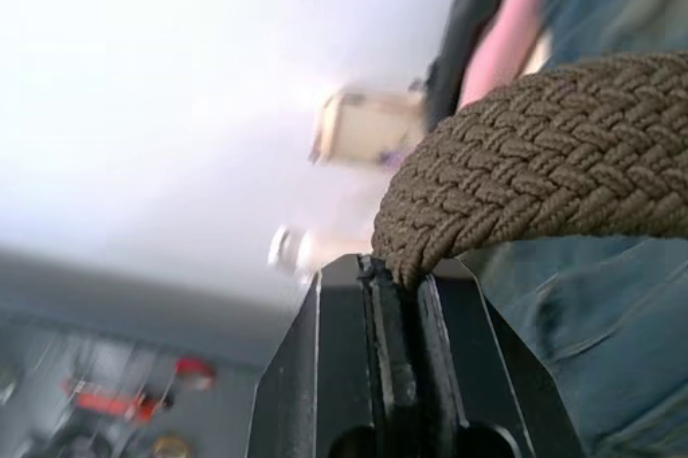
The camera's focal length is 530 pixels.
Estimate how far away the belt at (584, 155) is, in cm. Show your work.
Physical size ≈ 2.3 cm
Edges: (575, 65), (592, 234)
Size in the image = √((592 - 575)² + (234 - 65)²) = 170 px
Distance from the camera = focal length · physical size / size in the image = 530 · 2.3 / 170 = 7.2 cm
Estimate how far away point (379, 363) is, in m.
0.063
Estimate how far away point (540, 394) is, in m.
0.061
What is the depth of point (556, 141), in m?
0.069
